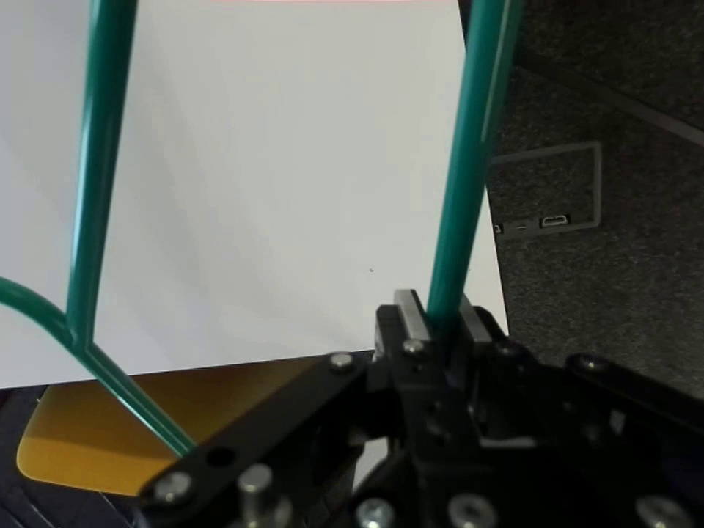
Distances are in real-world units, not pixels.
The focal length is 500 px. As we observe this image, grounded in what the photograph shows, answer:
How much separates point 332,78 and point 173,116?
0.426 ft

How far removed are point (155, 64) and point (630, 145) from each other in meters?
1.028

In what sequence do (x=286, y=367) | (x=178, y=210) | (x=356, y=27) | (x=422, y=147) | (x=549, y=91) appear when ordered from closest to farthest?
(x=356, y=27), (x=422, y=147), (x=178, y=210), (x=286, y=367), (x=549, y=91)

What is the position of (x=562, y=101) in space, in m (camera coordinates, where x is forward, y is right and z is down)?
(1.049, 0.431, -0.334)

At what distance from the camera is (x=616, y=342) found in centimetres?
136.7

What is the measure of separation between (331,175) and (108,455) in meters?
0.564

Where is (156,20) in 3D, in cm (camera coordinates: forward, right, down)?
(34.7, -13.7, -17.1)

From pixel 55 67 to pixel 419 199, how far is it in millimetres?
297

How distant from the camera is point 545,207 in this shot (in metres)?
1.183

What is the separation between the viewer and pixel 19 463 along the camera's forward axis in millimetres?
688

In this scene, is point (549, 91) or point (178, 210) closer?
point (178, 210)

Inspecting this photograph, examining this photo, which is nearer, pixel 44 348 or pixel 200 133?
pixel 200 133

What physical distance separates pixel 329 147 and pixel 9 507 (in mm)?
2973

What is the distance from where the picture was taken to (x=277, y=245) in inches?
17.31

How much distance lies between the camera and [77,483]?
26.87 inches

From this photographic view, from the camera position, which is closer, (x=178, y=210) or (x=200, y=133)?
(x=200, y=133)

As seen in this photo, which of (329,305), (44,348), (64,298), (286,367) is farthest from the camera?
(286,367)

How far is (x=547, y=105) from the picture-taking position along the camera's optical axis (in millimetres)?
1058

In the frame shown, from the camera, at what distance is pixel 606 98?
1022mm

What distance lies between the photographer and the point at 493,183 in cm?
116.7

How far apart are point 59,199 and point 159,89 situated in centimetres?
15.7

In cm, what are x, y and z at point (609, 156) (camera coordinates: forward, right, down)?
(110.0, 55.2, -23.1)

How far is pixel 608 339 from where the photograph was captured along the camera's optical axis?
136.5 cm
